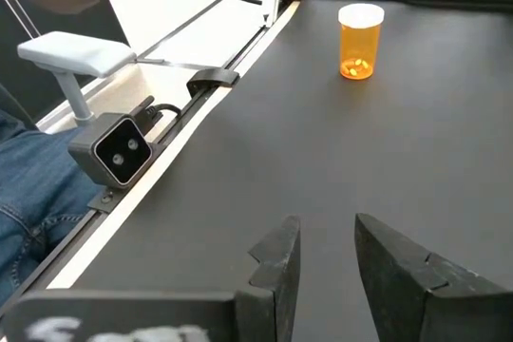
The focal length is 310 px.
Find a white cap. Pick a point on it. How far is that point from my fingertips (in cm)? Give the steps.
Where the fingertips would meet: pixel (327, 225), depth ≈ 10.9 cm
White cap: pixel (360, 15), depth ≈ 31.0 cm
Forward = object depth − fingertip depth = 31.0 − 10.9 = 20.1 cm
Right of the fingertips ≈ 5.3 cm
Down from the fingertips ≈ -17.7 cm
Straight-line distance = √(forward² + right² + down²) = √(20.1² + 5.3² + (-17.7)²) = 27.3 cm
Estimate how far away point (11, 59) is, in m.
1.465
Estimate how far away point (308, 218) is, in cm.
22.7
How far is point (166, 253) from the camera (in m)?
0.215
